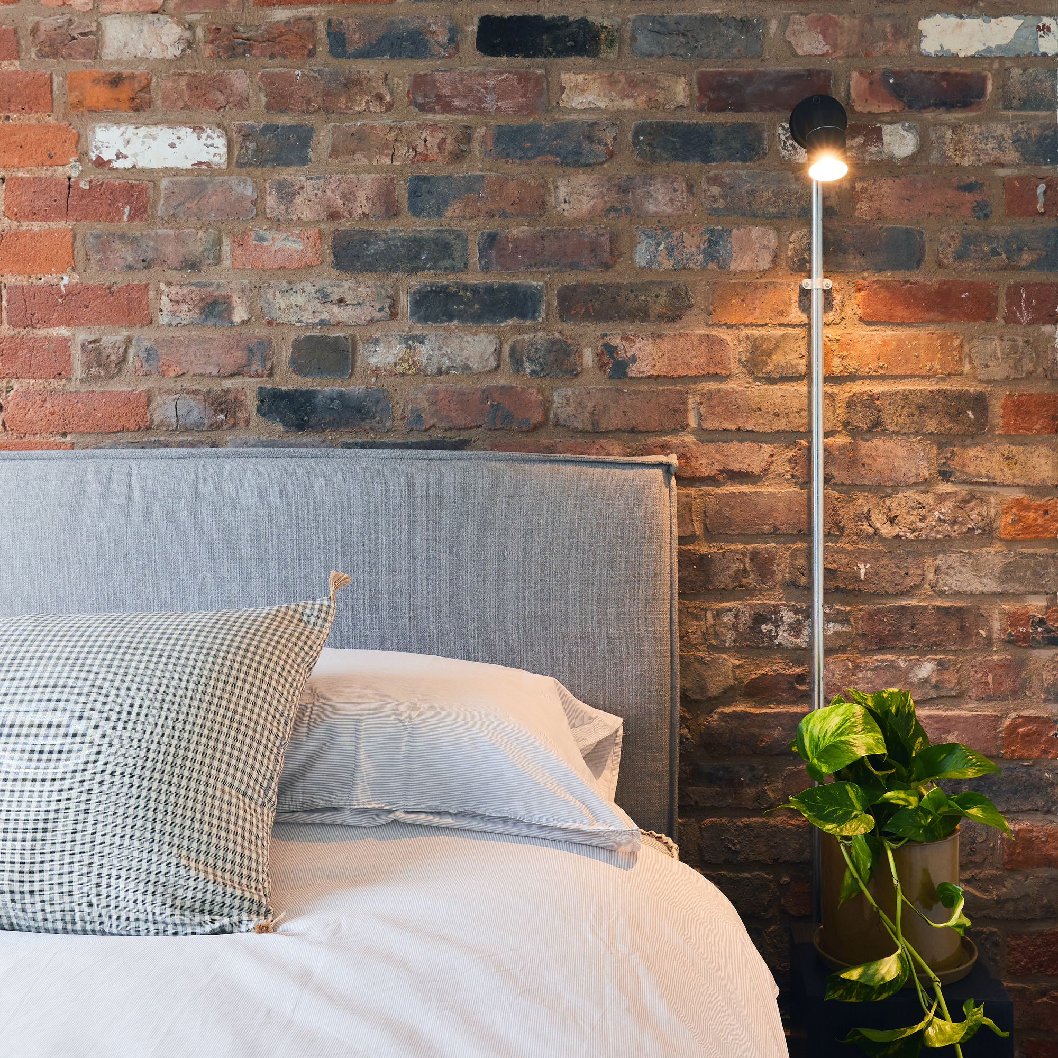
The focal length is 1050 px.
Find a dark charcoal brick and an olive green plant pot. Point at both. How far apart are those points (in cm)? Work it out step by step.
Dark charcoal brick: pixel (545, 37), depth ≈ 173.5 cm
Olive green plant pot: pixel (864, 924), depth ≈ 144.0 cm
Difference across the image ≈ 141.7 cm
Depth difference = 173.5 − 144.0 = 29.5 cm
Distance = √(difference across the image² + depth difference²) = √(141.7² + 29.5²) = 144.7 cm
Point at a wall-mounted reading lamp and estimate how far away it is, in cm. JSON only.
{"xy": [822, 165], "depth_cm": 159.2}
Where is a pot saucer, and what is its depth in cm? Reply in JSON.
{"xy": [940, 974], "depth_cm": 141.9}
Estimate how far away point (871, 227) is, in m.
1.730
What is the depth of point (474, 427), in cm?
175.4
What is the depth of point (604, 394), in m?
1.746
